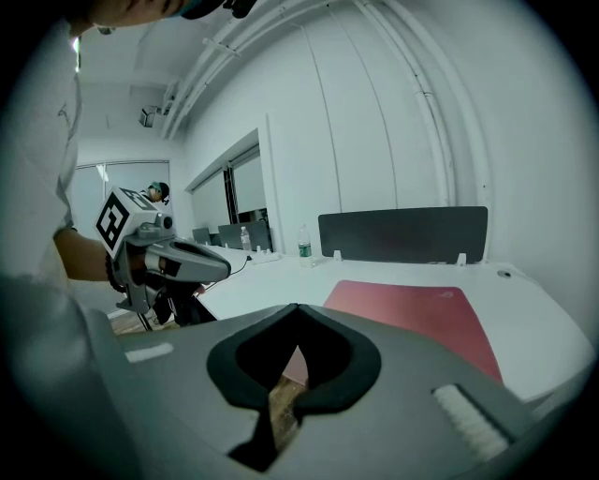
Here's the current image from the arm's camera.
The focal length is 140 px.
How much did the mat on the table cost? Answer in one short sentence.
I can't tell the mat's price from the photo.
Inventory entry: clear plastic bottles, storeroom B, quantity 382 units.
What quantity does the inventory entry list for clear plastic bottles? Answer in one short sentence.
The entry lists 382 units.
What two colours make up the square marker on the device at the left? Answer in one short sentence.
The marker is black and white.
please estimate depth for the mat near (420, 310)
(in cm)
29.0 cm
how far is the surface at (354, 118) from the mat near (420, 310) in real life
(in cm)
91.6 cm
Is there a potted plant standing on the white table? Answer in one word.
No
